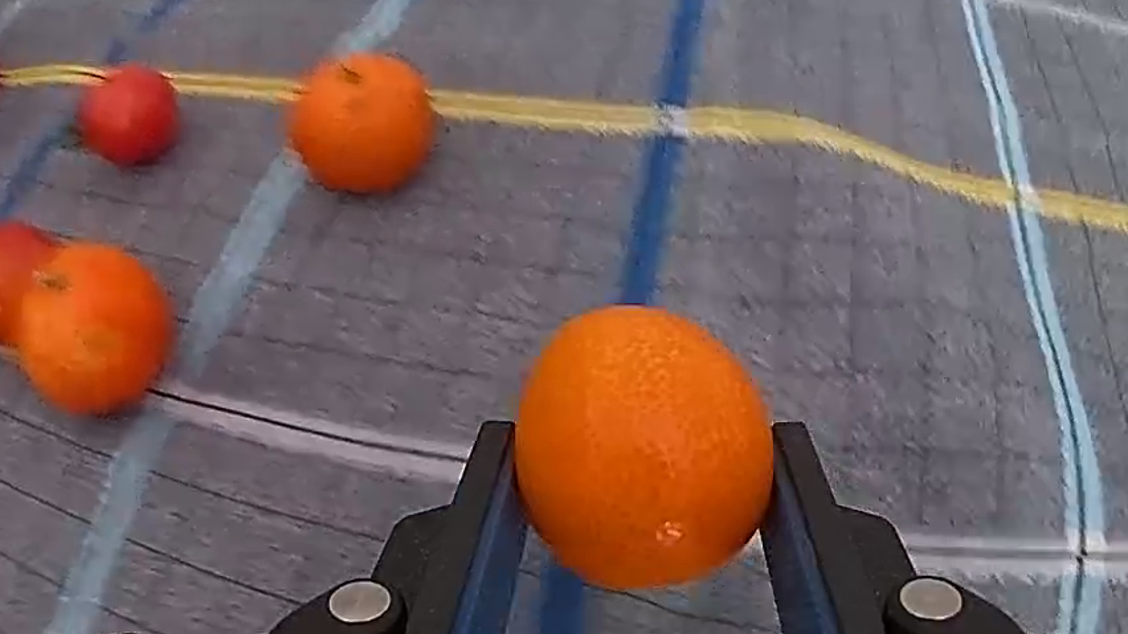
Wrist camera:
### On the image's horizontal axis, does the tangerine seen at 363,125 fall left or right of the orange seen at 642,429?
left

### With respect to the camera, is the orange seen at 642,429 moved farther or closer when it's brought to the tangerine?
farther

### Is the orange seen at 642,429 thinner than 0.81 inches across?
No.

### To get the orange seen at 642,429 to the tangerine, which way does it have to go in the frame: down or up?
up

